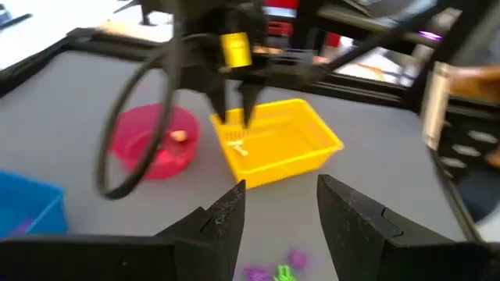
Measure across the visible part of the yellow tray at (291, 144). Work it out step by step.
Physical size ≈ 11.6 cm
Edges: (268, 103), (289, 176)
Apparent size = √((289 - 268)² + (176 - 103)²) = 76 px
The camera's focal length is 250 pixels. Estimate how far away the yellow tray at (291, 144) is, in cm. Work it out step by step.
Depth = focal length × physical size / apparent size = 250 × 11.6 / 76 = 38.2 cm
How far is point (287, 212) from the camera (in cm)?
32.3
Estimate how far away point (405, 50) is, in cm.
72.0
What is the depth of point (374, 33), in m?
0.707
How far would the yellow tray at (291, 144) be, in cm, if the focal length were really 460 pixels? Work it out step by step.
Depth = focal length × physical size / apparent size = 460 × 11.6 / 76 = 70.2 cm
